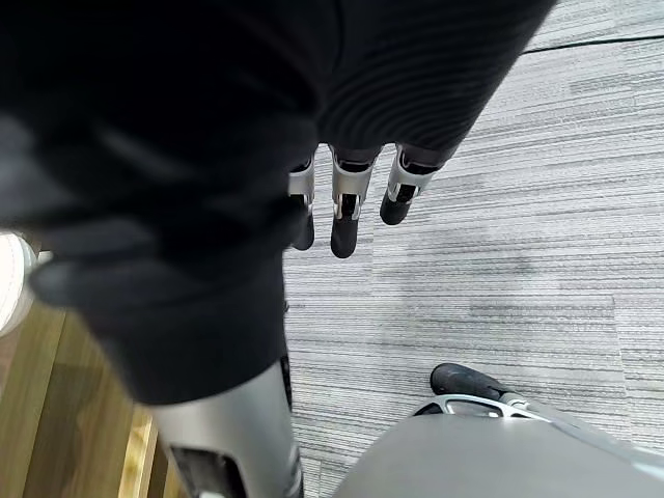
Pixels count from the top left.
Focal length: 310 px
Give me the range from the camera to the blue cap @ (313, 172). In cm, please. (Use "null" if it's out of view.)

null

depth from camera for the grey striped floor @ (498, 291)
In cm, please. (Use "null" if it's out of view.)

50.1 cm

